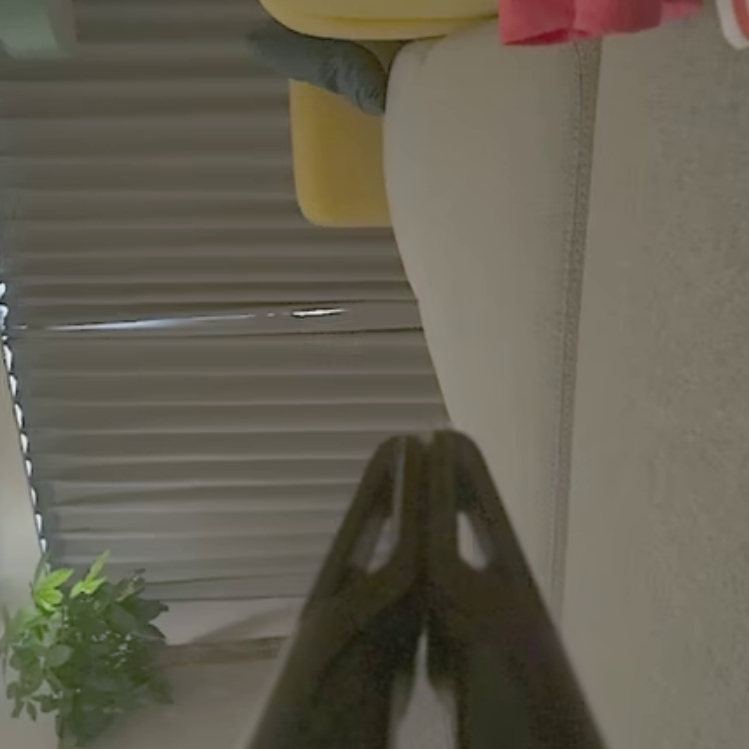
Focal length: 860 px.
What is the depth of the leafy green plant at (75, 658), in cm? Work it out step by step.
Physical size: about 73.5 cm
Edges: (12, 708), (149, 600)
Size in pixels = sqrt((149 - 12)^2 + (708 - 600)^2) = 174 px
Depth = focal length * physical size / size in pixels = 860 * 73.5 / 174 = 363.3 cm
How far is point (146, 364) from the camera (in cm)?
401.9
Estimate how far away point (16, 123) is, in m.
3.582
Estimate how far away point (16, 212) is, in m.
3.721
